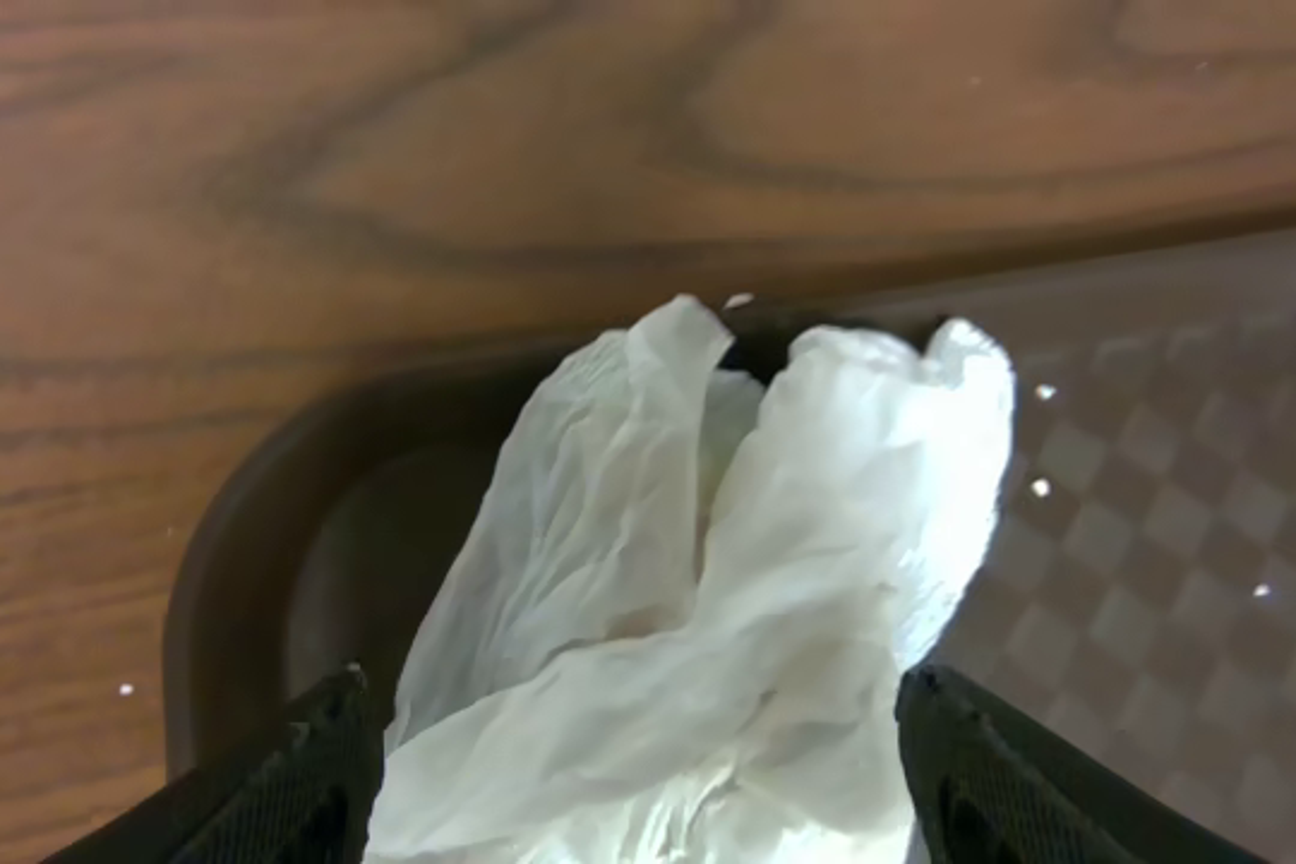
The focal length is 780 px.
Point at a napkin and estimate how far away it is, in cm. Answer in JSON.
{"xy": [702, 603], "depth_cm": 12.0}
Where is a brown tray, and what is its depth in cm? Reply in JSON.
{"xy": [1206, 483], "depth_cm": 16.4}
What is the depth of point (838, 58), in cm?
18.9
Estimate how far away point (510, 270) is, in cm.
17.3
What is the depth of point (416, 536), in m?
0.154
